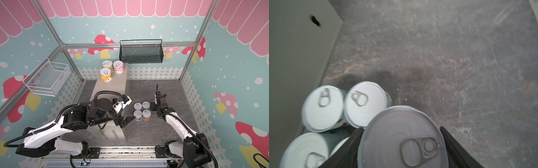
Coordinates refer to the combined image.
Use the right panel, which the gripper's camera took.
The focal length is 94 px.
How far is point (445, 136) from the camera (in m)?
0.087
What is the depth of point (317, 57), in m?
0.233
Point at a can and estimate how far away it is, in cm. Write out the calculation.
Position in the image: (399, 145)
Endpoints: (361, 136), (443, 136)
Span in the image = 443 − 361 = 82 px
Real span ≈ 7.1 cm
Distance = focal length × real span ÷ span in the image = 94 × 7.1 ÷ 82 = 8.1 cm
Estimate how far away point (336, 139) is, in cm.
17.0
